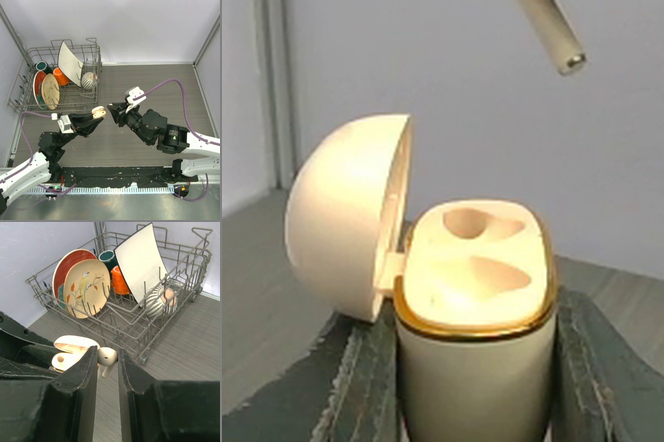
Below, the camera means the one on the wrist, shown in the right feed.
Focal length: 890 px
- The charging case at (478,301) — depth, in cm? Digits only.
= 12
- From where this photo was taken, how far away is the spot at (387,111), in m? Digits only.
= 0.99
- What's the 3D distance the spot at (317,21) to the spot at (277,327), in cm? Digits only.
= 38
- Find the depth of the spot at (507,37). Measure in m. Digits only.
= 0.88
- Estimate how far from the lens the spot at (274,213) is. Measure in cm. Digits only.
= 103
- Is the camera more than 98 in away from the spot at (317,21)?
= No.
